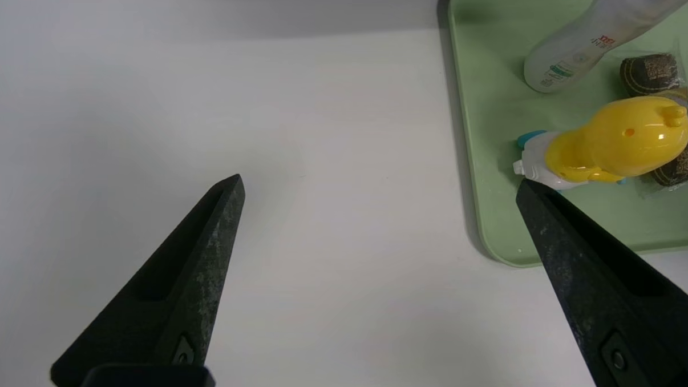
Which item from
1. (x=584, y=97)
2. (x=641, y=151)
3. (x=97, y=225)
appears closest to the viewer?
(x=641, y=151)

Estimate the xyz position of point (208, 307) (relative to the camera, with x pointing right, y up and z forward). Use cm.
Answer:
(-3.3, -2.8, 9.0)

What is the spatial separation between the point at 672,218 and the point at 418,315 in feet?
0.824

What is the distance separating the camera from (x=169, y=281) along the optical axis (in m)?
0.080

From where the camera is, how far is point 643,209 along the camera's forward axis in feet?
1.067

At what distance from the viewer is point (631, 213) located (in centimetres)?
32.4

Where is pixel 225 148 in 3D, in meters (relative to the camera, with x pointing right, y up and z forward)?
(-0.101, 0.038, 0.317)

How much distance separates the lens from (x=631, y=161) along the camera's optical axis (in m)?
0.226

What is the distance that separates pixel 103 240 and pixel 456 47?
1.124 feet

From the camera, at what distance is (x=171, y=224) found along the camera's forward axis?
0.306 metres

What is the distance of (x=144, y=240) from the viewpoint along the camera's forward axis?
303 mm

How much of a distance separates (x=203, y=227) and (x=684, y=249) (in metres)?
0.405

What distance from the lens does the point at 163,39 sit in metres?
0.329

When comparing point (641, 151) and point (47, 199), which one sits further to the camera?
point (47, 199)

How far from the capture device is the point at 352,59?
13.18 inches

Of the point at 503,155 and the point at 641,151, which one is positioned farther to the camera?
the point at 503,155

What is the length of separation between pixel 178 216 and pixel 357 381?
0.200 meters

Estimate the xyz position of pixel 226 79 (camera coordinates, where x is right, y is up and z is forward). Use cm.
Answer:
(-10.3, 10.0, 32.6)

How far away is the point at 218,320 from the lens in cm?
29.6

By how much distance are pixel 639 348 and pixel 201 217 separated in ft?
0.336

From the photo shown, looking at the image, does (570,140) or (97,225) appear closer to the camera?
(570,140)

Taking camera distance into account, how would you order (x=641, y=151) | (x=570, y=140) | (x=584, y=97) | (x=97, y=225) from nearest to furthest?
(x=641, y=151), (x=570, y=140), (x=97, y=225), (x=584, y=97)

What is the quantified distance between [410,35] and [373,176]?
0.452 ft
